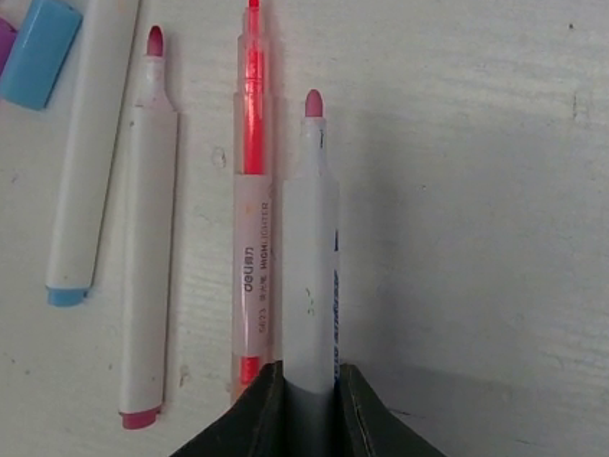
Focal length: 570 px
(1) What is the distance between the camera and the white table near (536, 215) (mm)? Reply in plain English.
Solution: I'd say 133 mm.
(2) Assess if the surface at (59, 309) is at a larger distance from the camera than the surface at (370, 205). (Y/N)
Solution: Y.
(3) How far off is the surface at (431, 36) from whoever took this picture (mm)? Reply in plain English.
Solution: The depth is 136 mm.
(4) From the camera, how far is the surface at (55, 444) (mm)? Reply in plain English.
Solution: I'd say 185 mm.
